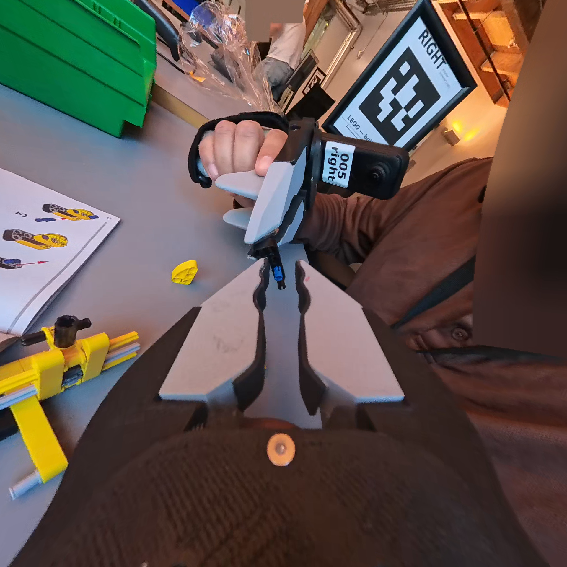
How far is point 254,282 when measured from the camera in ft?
0.358

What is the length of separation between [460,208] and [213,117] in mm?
470

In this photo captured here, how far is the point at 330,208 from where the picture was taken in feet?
1.258

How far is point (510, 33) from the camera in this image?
338.9cm

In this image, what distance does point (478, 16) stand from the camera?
3.391m

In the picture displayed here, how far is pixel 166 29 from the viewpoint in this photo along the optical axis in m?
0.544

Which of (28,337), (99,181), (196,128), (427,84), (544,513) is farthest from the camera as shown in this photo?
(427,84)

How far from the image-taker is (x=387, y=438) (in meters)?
0.055

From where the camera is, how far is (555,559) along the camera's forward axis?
129 millimetres

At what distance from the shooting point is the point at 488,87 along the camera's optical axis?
13.856ft

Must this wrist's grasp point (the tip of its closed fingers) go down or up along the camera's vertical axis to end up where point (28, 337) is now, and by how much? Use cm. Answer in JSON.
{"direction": "down", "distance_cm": 3.8}

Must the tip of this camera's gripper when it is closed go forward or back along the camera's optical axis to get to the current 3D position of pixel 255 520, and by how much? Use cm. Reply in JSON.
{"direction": "back", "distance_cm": 11.1}

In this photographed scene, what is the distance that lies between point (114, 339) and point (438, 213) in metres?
0.336

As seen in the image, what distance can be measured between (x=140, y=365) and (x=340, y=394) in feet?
0.194

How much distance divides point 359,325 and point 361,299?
23.2 centimetres

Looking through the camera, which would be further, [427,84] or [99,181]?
[427,84]

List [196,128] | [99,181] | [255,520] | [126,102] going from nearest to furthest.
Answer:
[255,520] < [99,181] < [126,102] < [196,128]

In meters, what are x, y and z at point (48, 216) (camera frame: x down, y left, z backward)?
(-0.048, 0.169, -0.171)

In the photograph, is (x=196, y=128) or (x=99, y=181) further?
(x=196, y=128)

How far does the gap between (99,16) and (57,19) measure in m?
0.035

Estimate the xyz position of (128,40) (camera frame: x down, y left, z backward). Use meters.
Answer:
(-0.226, 0.145, -0.222)

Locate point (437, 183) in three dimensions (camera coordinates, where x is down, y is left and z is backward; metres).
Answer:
(-0.130, -0.200, -0.310)

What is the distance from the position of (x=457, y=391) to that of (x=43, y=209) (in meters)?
0.348

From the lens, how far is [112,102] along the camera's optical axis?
0.255 meters

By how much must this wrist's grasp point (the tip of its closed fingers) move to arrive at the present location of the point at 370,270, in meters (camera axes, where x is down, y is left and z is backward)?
(-0.002, -0.116, -0.165)

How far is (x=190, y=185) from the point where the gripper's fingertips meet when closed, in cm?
23.0

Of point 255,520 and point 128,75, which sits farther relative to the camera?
point 128,75
